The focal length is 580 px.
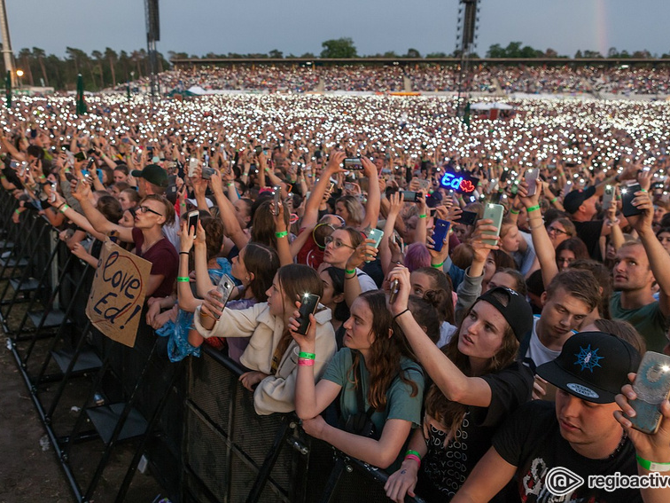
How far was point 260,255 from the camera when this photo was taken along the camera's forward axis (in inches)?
138

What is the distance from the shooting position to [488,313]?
7.86 feet

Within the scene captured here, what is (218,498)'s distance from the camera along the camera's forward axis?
3.24 m

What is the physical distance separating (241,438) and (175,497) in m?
1.14

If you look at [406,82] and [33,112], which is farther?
[406,82]

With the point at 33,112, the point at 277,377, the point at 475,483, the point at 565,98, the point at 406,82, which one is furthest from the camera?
the point at 406,82

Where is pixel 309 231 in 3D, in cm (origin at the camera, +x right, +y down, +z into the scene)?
(-20, -16, 462)

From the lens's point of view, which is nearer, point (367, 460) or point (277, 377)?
point (367, 460)

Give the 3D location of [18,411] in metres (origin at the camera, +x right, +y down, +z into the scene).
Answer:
(-2.89, 1.46, 5.28)

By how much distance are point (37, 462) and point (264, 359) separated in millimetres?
2742

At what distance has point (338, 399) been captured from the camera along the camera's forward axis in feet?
9.13

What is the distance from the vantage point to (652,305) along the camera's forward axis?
11.4 feet

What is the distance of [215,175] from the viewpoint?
5167 mm

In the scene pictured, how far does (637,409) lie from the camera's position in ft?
4.78

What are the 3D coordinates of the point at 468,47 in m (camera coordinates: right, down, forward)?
(7.52, -11.49, 32.72)

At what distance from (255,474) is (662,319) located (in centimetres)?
244

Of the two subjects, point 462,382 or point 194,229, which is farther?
point 194,229

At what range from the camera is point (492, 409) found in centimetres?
219

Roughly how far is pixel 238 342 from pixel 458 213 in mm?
2326

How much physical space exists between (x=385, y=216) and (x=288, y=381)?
4588 millimetres

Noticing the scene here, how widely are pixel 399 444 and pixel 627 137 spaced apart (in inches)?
1245

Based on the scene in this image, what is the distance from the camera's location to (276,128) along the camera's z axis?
2980 cm

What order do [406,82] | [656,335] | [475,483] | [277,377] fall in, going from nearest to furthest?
[475,483]
[277,377]
[656,335]
[406,82]
